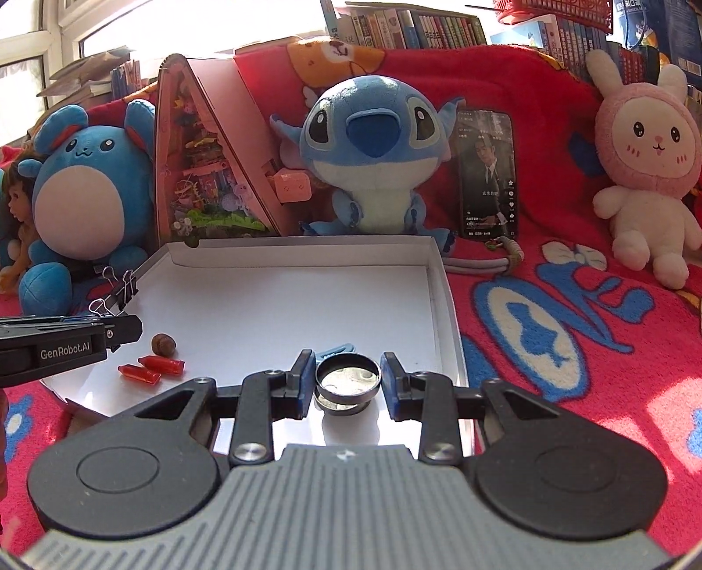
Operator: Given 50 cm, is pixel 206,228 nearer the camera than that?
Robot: yep
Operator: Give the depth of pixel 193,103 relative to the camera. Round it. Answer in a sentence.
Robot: Along the camera's viewing axis, pixel 193,103 is 27 cm out.
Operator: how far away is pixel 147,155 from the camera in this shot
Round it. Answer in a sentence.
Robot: Pixel 147,155 sits 33 cm from the camera.
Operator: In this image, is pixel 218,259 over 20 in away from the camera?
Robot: nope
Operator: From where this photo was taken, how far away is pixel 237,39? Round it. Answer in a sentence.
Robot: The camera sees pixel 237,39 at a depth of 50 cm.
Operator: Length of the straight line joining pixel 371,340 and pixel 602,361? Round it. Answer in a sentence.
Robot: As the crow flies, pixel 371,340 to pixel 602,361 is 19 cm.
